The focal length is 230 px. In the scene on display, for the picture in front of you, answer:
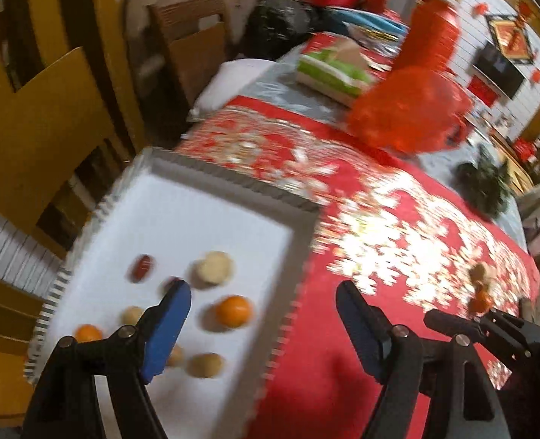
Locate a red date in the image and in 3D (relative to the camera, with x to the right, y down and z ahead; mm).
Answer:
(142, 267), at (-126, 48, 203)

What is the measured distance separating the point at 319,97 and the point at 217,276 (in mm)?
409

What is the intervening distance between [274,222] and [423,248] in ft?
0.707

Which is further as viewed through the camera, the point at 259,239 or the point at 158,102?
the point at 158,102

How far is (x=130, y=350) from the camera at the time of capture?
6.1cm

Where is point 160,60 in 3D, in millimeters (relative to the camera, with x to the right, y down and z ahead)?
(-373, -553, 600)

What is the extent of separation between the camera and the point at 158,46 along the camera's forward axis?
0.478 metres

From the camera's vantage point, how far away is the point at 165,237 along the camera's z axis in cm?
23.6

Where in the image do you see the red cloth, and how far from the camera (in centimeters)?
(341, 402), 17.3 centimeters

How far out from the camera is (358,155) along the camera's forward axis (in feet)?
1.123

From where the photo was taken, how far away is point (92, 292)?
0.624 ft

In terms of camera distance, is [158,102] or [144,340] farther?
[158,102]

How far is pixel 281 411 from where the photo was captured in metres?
0.166

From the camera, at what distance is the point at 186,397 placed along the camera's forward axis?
15.8 centimetres

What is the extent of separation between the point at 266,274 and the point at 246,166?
0.484 feet

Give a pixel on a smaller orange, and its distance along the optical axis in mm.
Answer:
(88, 333), 148 mm

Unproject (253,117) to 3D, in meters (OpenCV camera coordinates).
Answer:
(-0.026, -0.168, 0.356)

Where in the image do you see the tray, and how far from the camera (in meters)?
[175,209], 0.254 meters

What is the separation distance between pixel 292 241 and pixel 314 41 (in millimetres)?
758

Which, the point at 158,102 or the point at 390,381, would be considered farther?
the point at 158,102

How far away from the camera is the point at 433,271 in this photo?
0.851 feet
